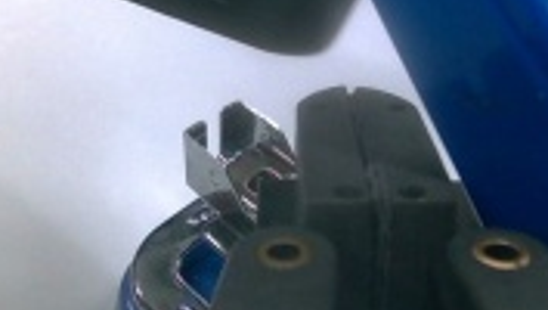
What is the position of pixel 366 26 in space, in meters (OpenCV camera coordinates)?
(0.031, -0.043, 0.220)

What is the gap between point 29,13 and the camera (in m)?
0.23

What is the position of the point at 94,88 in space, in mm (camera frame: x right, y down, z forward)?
(-54, -20, 202)

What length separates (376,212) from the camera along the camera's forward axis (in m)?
0.08

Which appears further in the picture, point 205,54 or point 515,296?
point 205,54

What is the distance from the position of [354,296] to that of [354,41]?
147 mm

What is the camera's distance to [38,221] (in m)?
0.17

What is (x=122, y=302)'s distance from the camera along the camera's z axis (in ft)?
0.46

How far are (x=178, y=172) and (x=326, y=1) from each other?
9.8 centimetres

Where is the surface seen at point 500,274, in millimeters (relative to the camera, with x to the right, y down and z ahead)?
(22, 11, 66)

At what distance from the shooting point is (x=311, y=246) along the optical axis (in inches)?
2.78

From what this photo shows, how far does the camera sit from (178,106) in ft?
0.64

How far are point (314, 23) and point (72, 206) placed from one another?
0.10m

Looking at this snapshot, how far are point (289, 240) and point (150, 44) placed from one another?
0.516ft

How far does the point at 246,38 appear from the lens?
0.300 ft

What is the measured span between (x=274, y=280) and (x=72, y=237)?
0.11 m

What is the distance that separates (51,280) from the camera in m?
0.15

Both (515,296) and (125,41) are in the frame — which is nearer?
(515,296)

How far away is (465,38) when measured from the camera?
77 millimetres
